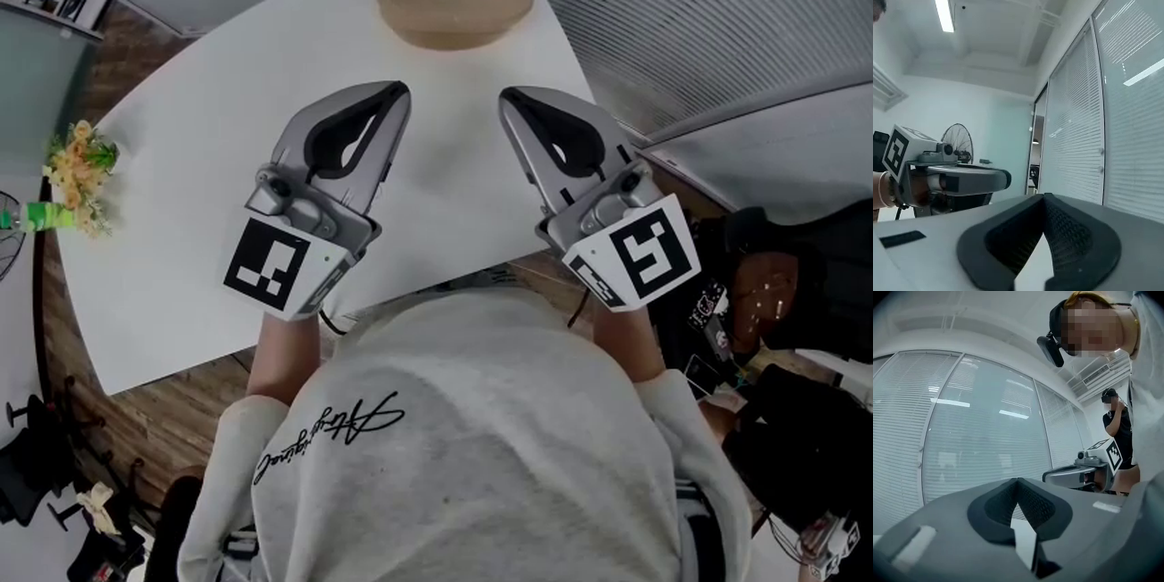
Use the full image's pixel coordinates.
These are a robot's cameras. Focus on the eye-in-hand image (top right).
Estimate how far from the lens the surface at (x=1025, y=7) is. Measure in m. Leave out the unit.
1.43
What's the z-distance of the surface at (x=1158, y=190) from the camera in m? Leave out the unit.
0.31
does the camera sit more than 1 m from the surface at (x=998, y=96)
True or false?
True.
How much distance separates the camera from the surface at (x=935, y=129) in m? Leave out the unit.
2.29
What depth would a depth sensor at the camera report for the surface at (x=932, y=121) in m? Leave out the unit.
2.29
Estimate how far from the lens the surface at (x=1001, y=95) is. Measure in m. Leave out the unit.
2.47
